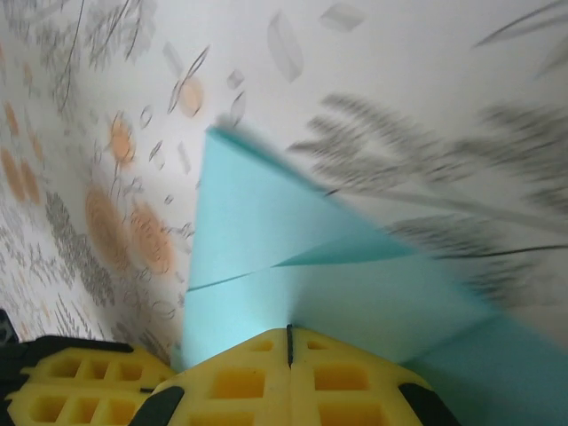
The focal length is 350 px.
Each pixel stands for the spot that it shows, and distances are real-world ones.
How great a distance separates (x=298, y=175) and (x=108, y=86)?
87mm

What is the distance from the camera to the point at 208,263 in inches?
4.38

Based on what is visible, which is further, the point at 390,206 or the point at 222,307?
the point at 222,307

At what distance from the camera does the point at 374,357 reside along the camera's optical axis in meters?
0.07

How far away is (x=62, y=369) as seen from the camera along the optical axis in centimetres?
13.9

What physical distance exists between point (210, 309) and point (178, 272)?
0.02 meters

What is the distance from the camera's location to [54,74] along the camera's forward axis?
149 millimetres

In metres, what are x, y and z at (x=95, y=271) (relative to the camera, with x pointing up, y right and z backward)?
(-0.032, -0.104, -0.187)

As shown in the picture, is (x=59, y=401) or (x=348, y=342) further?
(x=59, y=401)

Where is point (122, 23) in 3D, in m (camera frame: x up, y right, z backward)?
(0.058, -0.051, -0.105)

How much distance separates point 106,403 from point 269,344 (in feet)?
0.28

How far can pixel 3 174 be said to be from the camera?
0.866 ft

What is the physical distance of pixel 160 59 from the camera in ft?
0.32

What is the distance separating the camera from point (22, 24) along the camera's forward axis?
156 millimetres

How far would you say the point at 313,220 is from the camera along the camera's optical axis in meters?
0.08

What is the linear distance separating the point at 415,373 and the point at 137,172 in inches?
4.29

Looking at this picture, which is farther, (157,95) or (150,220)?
(150,220)

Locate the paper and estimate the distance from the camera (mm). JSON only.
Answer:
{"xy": [266, 240], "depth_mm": 90}
